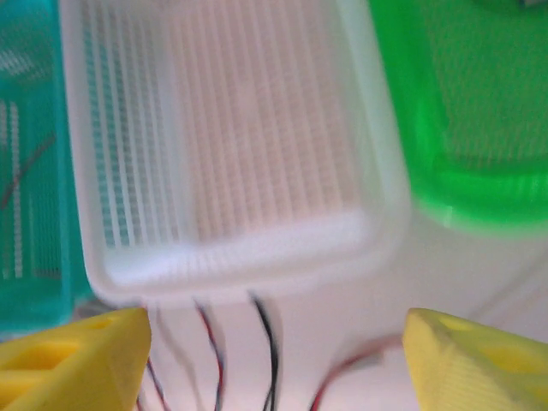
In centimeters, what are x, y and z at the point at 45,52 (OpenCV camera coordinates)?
(-28.7, -19.4, 42.2)

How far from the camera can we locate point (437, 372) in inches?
2.88

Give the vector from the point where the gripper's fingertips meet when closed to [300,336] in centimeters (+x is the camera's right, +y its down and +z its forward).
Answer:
(2.5, 8.9, 22.0)

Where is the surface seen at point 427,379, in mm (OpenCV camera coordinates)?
(36, 41, 78)

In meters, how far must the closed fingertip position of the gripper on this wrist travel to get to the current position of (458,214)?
0.139

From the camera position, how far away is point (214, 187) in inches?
14.04

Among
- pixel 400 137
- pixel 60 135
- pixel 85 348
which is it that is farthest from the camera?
pixel 60 135

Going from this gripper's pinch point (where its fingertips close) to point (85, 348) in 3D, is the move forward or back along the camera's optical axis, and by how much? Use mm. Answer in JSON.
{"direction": "back", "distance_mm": 24}

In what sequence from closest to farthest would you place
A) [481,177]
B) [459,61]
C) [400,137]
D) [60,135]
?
[400,137] → [481,177] → [459,61] → [60,135]

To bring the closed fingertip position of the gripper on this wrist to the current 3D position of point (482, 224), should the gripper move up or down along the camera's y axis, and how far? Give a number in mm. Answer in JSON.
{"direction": "up", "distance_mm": 23}

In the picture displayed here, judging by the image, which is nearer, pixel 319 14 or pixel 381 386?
pixel 381 386

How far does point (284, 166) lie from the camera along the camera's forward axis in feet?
1.064

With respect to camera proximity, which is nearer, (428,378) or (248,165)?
(428,378)

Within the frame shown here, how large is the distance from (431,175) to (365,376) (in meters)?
0.188

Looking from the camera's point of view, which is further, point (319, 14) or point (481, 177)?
point (319, 14)

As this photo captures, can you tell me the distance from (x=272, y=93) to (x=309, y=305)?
0.681 feet

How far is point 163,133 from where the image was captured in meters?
0.367

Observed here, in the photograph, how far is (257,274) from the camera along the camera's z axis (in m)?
0.223

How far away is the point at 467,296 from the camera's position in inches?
10.25

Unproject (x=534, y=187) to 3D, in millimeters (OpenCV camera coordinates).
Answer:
(172, -12, 218)

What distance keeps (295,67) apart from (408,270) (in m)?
0.213

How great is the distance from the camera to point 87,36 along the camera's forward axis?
0.325 metres

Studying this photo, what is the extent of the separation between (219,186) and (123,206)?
95 millimetres

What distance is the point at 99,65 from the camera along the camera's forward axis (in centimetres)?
32.8

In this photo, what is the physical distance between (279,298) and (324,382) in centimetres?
8.4

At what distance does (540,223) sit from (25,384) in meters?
0.210

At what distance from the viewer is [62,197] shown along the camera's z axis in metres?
0.307
